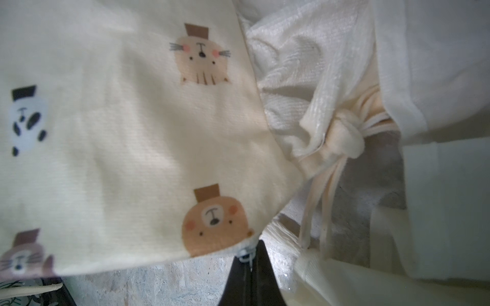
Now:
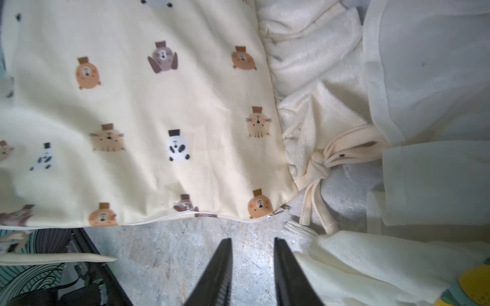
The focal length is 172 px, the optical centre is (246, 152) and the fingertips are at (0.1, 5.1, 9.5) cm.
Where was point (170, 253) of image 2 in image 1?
[128, 275]
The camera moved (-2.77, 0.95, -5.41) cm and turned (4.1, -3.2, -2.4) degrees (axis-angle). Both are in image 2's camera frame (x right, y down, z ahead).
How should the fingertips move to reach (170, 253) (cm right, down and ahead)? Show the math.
In image 1: (128, 275)
Lens distortion: small
Without the rotation = (128, 275) rotated by (-4.1, 3.2, 2.4) degrees = (130, 284)
Disparity in x = 130 − 170 = -40 px
Pixels from centre = 130 − 246 = -116 px
Depth = (focal length × move right − pixels from centre × move ahead) ÷ disparity = (172 × (-2.77) − (-116) × (-5.41)) ÷ (-40) = (-476.44 − 627.56) ÷ (-40) = -1104 ÷ (-40) = 27.6 cm
Right of the camera ≈ -12.2 cm
Down from the camera ≈ 15.2 cm
From the fingertips = (right, down, depth) − fingertips = (-12.2, 15.2, 27.6) − (0.1, 5.1, 9.5) = (-12.3, 10.1, 18.1) cm
Between the fingers? no
